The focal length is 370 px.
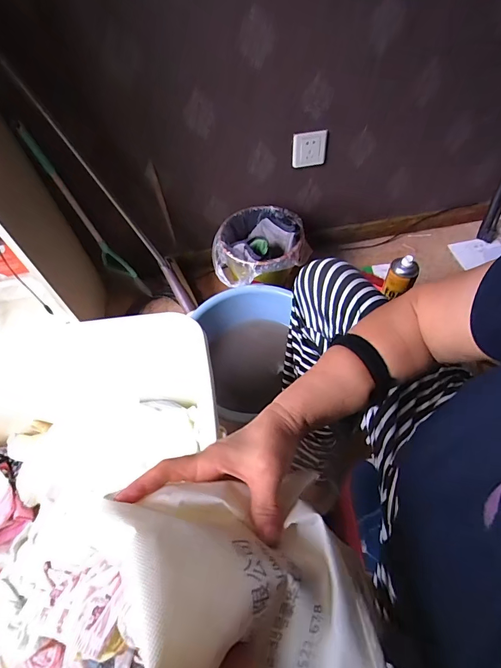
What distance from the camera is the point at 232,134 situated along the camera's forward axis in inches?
35.13

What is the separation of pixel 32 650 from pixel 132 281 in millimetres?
826

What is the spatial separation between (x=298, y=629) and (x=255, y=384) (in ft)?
2.128

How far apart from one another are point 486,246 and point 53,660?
1430mm

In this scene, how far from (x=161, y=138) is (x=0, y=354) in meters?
0.624

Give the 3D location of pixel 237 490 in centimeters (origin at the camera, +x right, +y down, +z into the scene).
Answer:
(-1.1, 12.9, 31.2)

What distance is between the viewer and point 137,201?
3.361ft

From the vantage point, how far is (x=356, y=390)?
0.357 meters

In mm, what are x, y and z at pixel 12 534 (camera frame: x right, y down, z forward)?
(-481, 406, 774)

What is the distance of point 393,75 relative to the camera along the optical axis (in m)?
0.890

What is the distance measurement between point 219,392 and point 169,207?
0.566 m

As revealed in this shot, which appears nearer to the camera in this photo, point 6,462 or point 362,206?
point 6,462

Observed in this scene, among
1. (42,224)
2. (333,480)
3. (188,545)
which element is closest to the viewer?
(188,545)

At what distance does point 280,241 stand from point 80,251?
0.555 m

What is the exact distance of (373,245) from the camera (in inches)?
48.69

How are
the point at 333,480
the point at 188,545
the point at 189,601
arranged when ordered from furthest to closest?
the point at 333,480
the point at 188,545
the point at 189,601

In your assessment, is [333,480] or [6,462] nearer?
[333,480]

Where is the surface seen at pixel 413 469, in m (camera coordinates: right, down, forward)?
(0.155, 0.128, 0.355)

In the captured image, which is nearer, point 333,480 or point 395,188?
point 333,480

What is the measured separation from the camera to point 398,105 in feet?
3.219

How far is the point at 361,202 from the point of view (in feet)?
3.690

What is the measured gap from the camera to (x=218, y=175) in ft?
3.307

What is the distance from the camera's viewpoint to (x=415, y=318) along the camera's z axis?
14.70 inches
